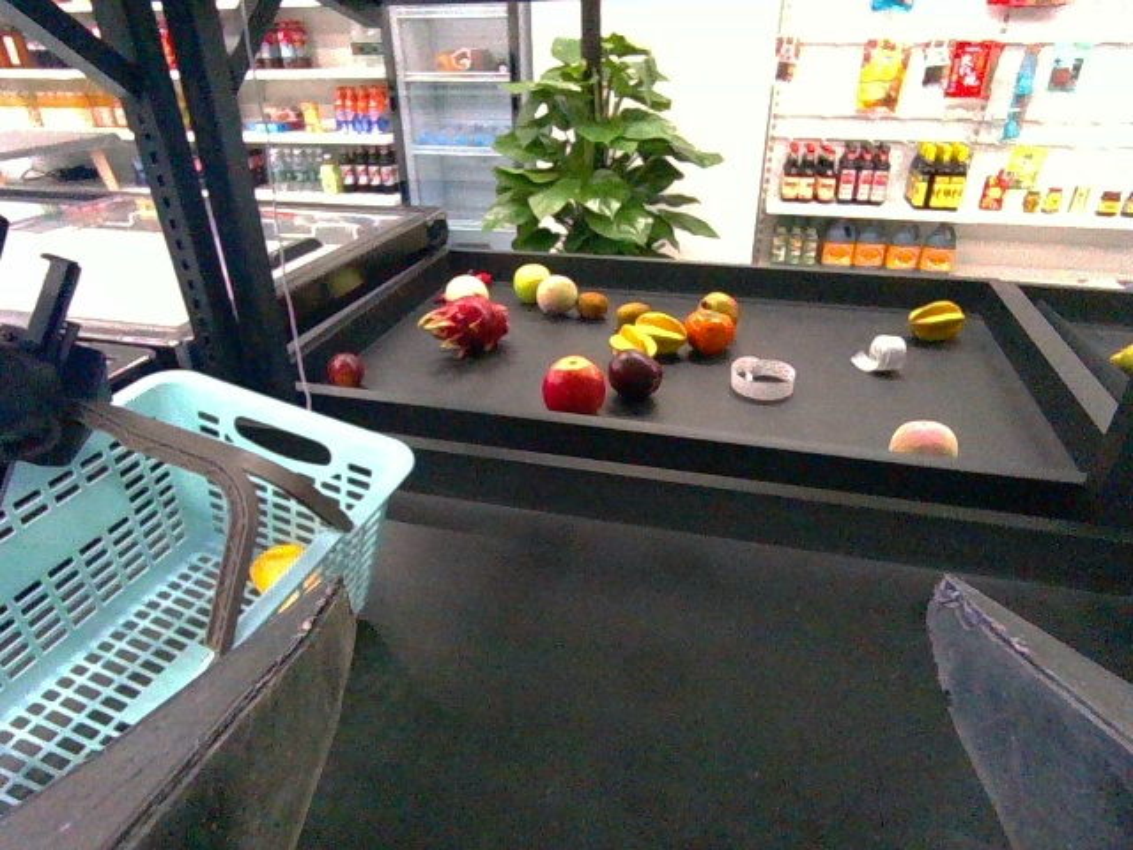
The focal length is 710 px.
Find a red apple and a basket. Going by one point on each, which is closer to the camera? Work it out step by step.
Red apple: at (572, 381), depth ~ 103.3 cm
Basket: at (112, 539), depth ~ 66.1 cm
Depths: 66.1 < 103.3
Answer: basket
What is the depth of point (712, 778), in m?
0.55
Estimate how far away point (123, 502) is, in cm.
66.3
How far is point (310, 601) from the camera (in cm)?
9.0
